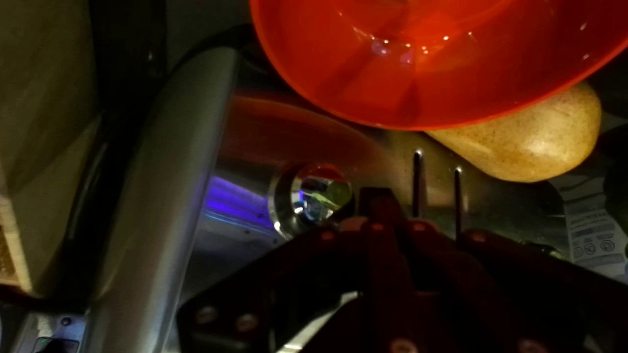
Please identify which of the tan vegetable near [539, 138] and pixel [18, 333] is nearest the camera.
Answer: the tan vegetable near [539, 138]
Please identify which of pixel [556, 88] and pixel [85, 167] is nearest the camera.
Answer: pixel [556, 88]
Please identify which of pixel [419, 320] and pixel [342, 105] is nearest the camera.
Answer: pixel [419, 320]
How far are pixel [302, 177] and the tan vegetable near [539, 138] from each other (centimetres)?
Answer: 11.7 cm
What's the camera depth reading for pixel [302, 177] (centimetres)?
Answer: 15.3 cm
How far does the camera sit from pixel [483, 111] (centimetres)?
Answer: 16.6 cm
